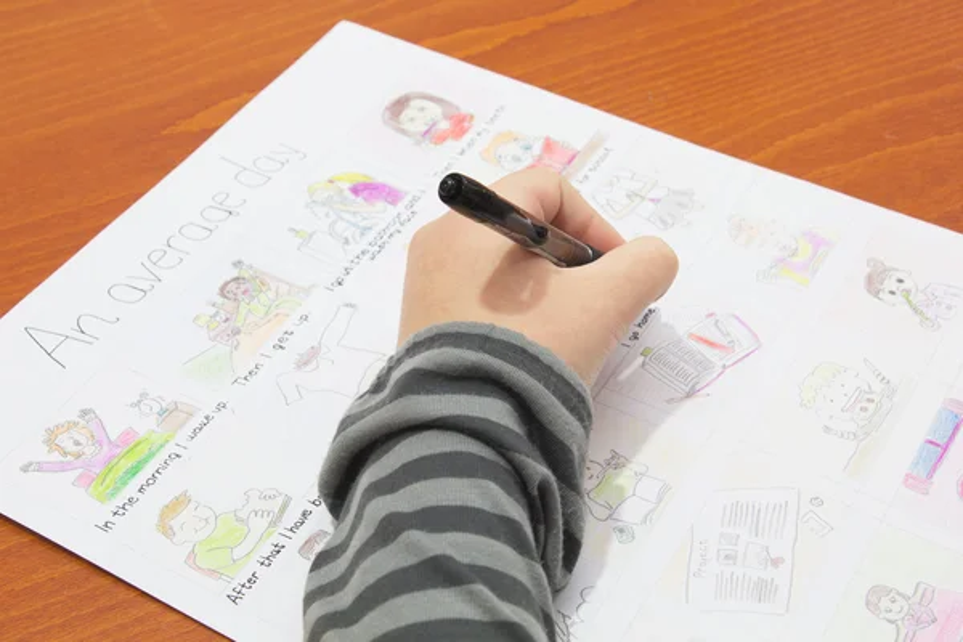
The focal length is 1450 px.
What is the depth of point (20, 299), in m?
0.562
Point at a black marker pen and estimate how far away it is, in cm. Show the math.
Pixel: (514, 222)
Endpoints: (440, 183), (589, 262)
Size in the image = √((589 − 440)² + (262 − 183)²) = 169 px
Real size ≈ 5.5 cm
Depth = focal length × real size / size in the image = 1450 × 5.5 / 169 = 47.2 cm
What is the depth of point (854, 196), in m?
0.566
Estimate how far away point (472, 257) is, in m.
0.510
